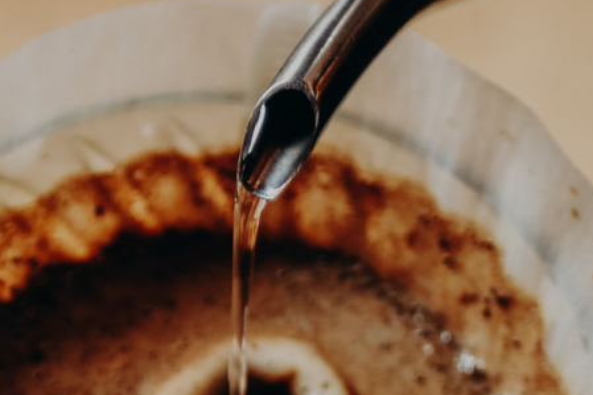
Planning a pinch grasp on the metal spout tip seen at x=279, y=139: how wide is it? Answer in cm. 0.9cm
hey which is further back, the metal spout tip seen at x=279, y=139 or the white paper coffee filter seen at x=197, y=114 the white paper coffee filter
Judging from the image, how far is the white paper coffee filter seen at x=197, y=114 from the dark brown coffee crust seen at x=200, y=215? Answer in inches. 0.9in
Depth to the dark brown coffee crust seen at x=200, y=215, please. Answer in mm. 359mm
